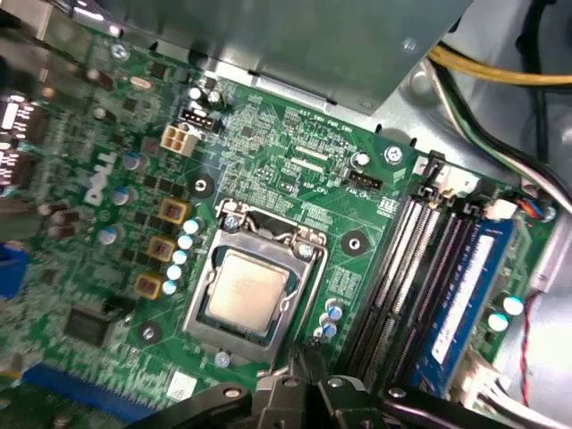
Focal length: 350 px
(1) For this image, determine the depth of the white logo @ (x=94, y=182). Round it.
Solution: about 0.17m
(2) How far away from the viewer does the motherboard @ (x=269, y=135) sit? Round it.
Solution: about 0.16m
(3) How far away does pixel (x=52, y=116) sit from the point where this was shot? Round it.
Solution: about 0.16m
